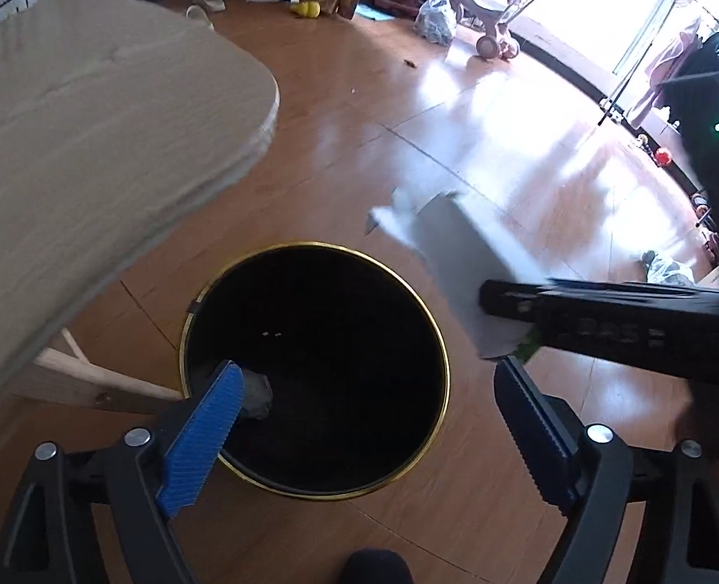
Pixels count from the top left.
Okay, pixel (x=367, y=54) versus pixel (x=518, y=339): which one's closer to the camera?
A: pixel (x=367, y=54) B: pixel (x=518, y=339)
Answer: B
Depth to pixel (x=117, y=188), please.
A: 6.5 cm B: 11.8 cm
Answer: B
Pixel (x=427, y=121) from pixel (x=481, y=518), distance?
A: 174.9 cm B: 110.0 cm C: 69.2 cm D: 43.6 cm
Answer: B
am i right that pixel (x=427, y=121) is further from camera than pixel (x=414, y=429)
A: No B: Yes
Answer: B
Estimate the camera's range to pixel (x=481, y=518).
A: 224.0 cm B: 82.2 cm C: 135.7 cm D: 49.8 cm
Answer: D
